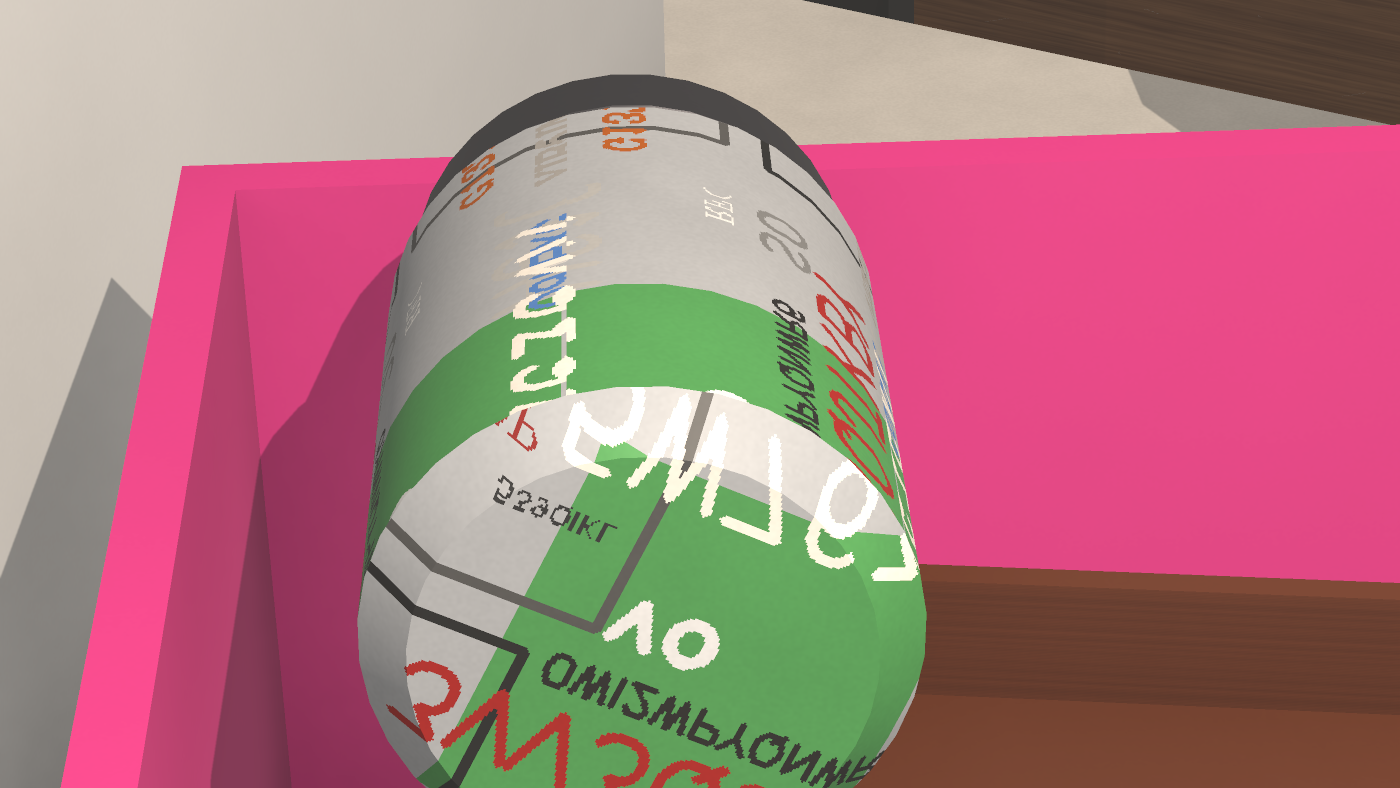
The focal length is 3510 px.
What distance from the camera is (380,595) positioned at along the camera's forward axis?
1.357 feet

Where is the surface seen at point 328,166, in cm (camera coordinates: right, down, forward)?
(-5.6, -3.5, 53.3)

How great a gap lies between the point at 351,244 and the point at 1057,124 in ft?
1.04

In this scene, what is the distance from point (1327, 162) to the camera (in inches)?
20.94

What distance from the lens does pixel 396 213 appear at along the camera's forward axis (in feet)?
1.74

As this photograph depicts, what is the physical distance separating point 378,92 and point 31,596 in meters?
0.14

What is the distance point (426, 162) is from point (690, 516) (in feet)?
0.47

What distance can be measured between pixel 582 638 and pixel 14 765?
183 millimetres

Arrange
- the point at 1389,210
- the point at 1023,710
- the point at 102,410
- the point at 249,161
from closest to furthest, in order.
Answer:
the point at 1023,710
the point at 1389,210
the point at 102,410
the point at 249,161

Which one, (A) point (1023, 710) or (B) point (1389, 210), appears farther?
(B) point (1389, 210)

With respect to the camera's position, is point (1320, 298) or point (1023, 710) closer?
point (1023, 710)

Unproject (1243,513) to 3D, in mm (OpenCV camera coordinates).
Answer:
(87, 19, 563)

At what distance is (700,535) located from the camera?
1.335ft

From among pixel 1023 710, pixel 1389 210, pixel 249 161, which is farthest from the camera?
pixel 249 161

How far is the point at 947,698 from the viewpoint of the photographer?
0.50 metres

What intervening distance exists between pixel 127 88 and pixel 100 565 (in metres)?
0.08

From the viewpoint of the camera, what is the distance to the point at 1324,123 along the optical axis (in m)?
0.81

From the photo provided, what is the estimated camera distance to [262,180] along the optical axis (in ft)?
1.74

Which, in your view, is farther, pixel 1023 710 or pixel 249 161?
pixel 249 161

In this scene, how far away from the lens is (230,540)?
1.650ft

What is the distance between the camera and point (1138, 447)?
0.56 metres

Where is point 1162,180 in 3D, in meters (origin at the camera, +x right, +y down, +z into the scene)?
(0.070, -0.032, 0.532)

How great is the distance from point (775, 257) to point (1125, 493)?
0.434ft
